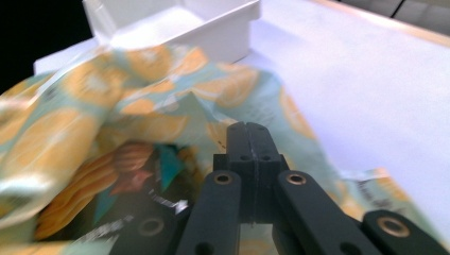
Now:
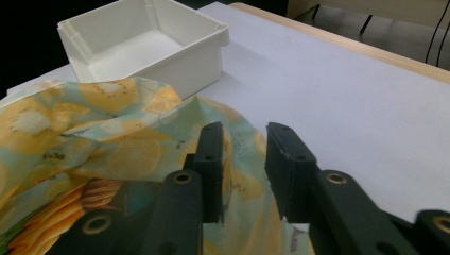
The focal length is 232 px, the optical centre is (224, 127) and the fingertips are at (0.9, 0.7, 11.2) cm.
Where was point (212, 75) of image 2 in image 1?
[240, 51]
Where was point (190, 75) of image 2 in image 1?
[217, 49]
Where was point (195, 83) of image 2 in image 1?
[222, 57]
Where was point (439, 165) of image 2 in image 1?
out of view
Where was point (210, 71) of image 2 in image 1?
[238, 46]
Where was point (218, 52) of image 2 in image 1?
[247, 26]
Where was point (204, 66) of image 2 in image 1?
[232, 39]
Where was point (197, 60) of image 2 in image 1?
[227, 32]
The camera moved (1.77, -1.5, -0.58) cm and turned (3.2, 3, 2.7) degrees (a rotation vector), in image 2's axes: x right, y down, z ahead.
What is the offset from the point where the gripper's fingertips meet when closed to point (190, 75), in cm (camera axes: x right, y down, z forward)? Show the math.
Match in image 1: (217, 49)
Lens distortion: small
Corrected for the turn = (217, 49) rotated by (-3.2, -3, -2.7) degrees = (202, 64)
Parallax in x = 202 - 190 = 12 px
Pixels from centre = 202 - 224 = -22 px
Depth = (focal length * move right - pixels from centre * move ahead) / parallax = (232 * 1.77 - (-22) * (-0.58)) / 12 = (410.64 - 12.76) / 12 = 397.88 / 12 = 33.2 cm
Right of the camera = (x - centre x) * depth / focal length = (190 - 224) * 33.2 / 232 = -4.9 cm
Down from the camera = (y - centre y) * depth / focal length = (75 - 127) * 33.2 / 232 = -7.4 cm
Offset = (right, down, depth) - fingertips = (-4.9, -7.4, 33.2) - (0.9, 0.7, 11.2) = (-5.8, -8.1, 22.0) cm
Would closing now pinch that exact spot? no
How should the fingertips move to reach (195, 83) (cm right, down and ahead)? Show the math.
Match in image 1: (222, 57)
Lens distortion: small
Corrected for the turn = (222, 57) rotated by (-3.2, -3, -2.7) degrees = (207, 71)
Parallax in x = 207 - 195 = 12 px
Pixels from centre = 207 - 224 = -17 px
Depth = (focal length * move right - pixels from centre * move ahead) / parallax = (232 * 1.77 - (-17) * (-0.58)) / 12 = (410.64 - 9.86) / 12 = 400.78 / 12 = 33.4 cm
Right of the camera = (x - centre x) * depth / focal length = (195 - 224) * 33.4 / 232 = -4.2 cm
Down from the camera = (y - centre y) * depth / focal length = (83 - 127) * 33.4 / 232 = -6.3 cm
Offset = (right, down, depth) - fingertips = (-4.2, -6.3, 33.4) - (0.9, 0.7, 11.2) = (-5.1, -7.0, 22.2) cm
Would closing now pinch that exact spot? no
